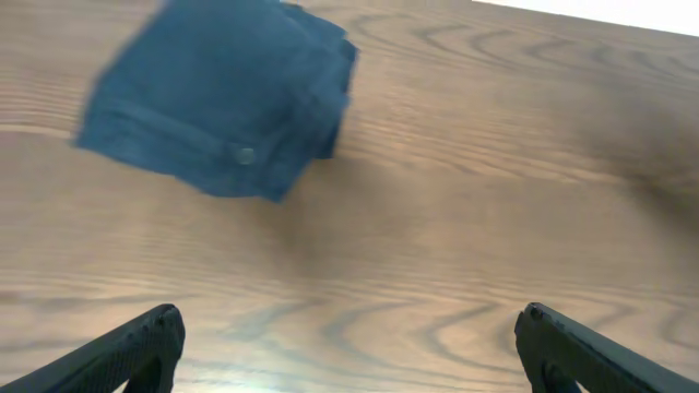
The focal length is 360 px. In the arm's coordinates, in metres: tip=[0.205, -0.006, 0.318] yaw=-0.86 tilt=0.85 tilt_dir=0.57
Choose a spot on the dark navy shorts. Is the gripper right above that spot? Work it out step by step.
Dark navy shorts: at (214, 110)
Spot straight below the gripper: (302, 334)
Offset right in the image ≈ -0.114 m
Offset up in the image ≈ 0.232 m
Image right, in the arm's axes = (cos(yaw), sin(yaw)) = (cos(-0.86), sin(-0.86)) = (0.652, -0.758)
Image up, in the arm's axes = (-sin(yaw), cos(yaw)) = (0.758, 0.652)
Move = offset right × image right + offset up × image up = -0.114 × (0.652, -0.758) + 0.232 × (0.758, 0.652) = (0.102, 0.238) m
New position = tip + move = (0.205, -0.006) + (0.102, 0.238) = (0.307, 0.232) m
Length of the move = √(0.102² + 0.238²) = 0.259 m
Lined up (within 0.02 m)? 0.259 ≥ 0.02, so no
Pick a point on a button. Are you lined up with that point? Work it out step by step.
Button: at (246, 153)
Spot straight below the gripper: (302, 334)
Offset right in the image ≈ -0.075 m
Offset up in the image ≈ 0.183 m
Image right, in the arm's axes = (cos(yaw), sin(yaw)) = (cos(-0.86), sin(-0.86)) = (0.652, -0.758)
Image up, in the arm's axes = (-sin(yaw), cos(yaw)) = (0.758, 0.652)
Move = offset right × image right + offset up × image up = -0.075 × (0.652, -0.758) + 0.183 × (0.758, 0.652) = (0.090, 0.176) m
New position = tip + move = (0.205, -0.006) + (0.090, 0.176) = (0.295, 0.170) m
Length of the move = √(0.090² + 0.176²) = 0.198 m
Lined up (within 0.02 m)? 0.198 ≥ 0.02, so no
